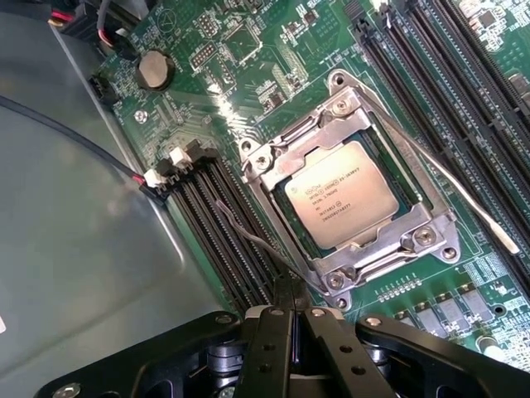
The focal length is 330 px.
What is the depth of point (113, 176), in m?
0.176
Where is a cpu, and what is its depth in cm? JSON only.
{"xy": [341, 195], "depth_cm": 15.2}
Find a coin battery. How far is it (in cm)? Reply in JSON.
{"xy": [155, 69], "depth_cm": 18.0}
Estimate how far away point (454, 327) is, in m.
0.149
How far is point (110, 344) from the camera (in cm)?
12.6
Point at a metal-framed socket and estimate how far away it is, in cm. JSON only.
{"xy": [431, 240], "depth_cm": 14.2}
